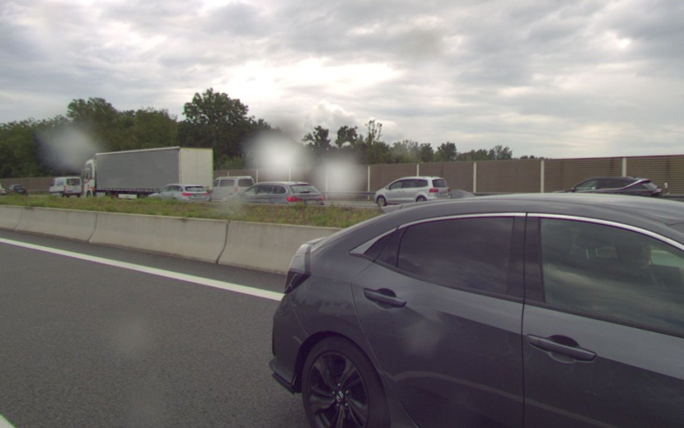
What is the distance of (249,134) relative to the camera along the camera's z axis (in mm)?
74534

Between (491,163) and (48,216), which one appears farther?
(491,163)

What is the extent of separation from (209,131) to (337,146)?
22.5m

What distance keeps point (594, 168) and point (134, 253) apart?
2777 centimetres

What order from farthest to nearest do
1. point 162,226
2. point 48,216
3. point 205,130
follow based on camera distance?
point 205,130, point 48,216, point 162,226

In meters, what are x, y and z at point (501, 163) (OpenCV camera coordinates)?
(10.69, -3.31, 36.48)

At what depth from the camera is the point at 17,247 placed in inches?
577

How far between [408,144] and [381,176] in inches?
779

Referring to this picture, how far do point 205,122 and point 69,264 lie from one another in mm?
62645

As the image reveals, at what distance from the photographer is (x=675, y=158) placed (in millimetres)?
29050

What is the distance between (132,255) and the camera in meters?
12.6

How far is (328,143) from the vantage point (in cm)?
5661

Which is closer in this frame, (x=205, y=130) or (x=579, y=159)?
(x=579, y=159)

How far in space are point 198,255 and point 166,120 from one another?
237 ft

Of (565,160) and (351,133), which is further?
(351,133)

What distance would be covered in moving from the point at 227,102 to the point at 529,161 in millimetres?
47725

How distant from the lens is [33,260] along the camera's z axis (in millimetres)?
11690

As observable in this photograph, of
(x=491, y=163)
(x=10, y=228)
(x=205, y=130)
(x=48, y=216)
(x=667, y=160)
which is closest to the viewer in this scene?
(x=48, y=216)

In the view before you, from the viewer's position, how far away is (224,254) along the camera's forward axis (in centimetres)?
1063

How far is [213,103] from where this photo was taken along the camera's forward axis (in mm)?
73607

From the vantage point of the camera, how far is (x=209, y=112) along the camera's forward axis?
231ft

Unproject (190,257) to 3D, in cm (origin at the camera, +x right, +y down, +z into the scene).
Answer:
(-296, 82, 1127)

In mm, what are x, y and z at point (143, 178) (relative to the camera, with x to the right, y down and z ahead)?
(-14542, -2624, 42182)
